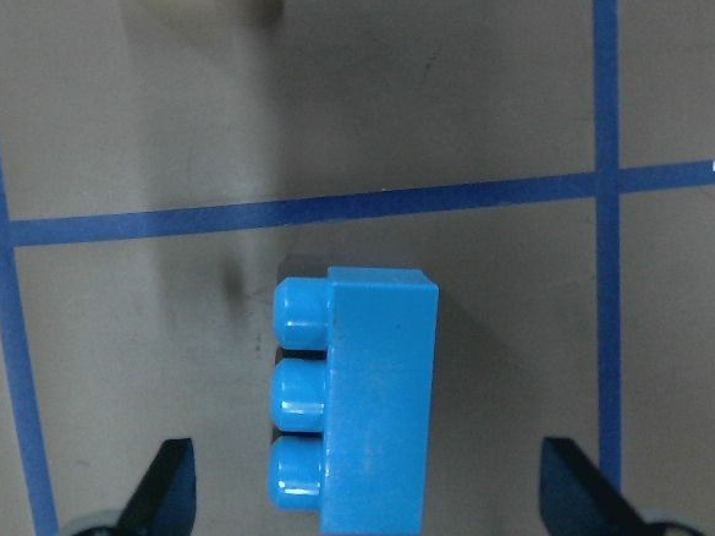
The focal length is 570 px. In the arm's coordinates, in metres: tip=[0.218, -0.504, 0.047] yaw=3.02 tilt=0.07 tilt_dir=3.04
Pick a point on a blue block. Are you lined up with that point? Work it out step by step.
Blue block: pixel (355, 403)
Going straight down, the gripper lands at: (356, 399)
Gap right in the picture ≈ 0.000 m
Gap up in the picture ≈ -0.002 m
Picture right, in the arm's axes = (cos(yaw), sin(yaw)) = (cos(3.02), sin(3.02)) = (-0.993, 0.121)
Picture up, in the arm's axes = (-sin(yaw), cos(yaw)) = (-0.121, -0.993)
Move = gap right × picture right + gap up × picture up = 0.000 × (-0.993, 0.121) + (-0.002) × (-0.121, -0.993) = (0.000, 0.002) m
New position = tip + move = (0.218, -0.504) + (0.000, 0.002) = (0.218, -0.502) m
Length of the move = √(0.000² + 0.002²) = 0.002 m
Lined up (within 0.02 m)? 0.002 < 0.02, so yes
